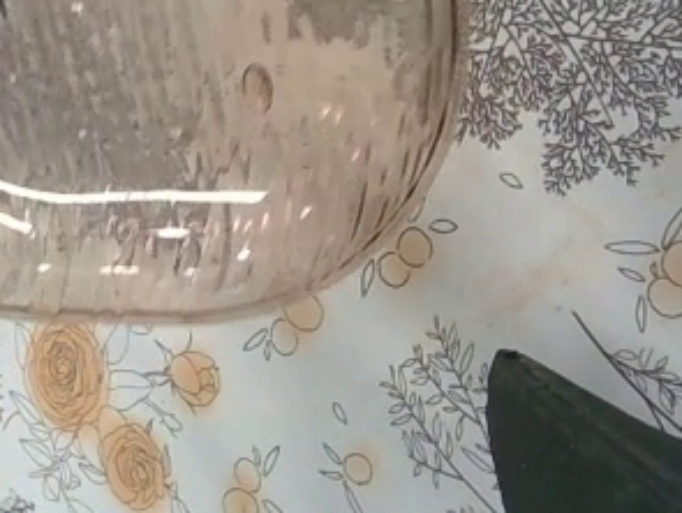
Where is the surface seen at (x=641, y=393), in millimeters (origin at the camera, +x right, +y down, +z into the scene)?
(62, 28, 195)

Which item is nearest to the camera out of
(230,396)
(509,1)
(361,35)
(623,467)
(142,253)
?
(623,467)

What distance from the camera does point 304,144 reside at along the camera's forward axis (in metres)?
0.161

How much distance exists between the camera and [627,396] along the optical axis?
19.7 cm

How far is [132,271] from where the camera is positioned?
17.8cm

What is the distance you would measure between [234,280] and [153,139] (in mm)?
31

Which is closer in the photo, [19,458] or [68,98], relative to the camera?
[68,98]

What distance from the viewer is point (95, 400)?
0.284m

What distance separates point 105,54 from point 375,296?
0.094m

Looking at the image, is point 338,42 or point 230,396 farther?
point 230,396

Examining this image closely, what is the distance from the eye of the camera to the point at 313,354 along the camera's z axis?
0.239m

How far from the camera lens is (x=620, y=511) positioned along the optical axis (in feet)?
0.331

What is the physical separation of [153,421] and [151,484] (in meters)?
0.020

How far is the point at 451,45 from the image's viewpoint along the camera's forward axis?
0.478 ft

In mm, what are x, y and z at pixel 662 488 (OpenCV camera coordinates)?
(31, 23, 93)

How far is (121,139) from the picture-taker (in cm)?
17.1

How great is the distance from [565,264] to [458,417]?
44 mm

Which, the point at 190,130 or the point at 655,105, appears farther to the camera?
the point at 655,105

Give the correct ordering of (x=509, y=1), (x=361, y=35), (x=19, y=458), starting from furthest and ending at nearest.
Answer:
(x=19, y=458) > (x=509, y=1) > (x=361, y=35)

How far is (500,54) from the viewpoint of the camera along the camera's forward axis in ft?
0.683

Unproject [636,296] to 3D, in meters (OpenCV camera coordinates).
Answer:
(0.060, 0.008, 0.195)

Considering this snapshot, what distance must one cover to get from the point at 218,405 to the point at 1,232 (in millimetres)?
95

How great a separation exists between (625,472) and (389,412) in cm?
13.0
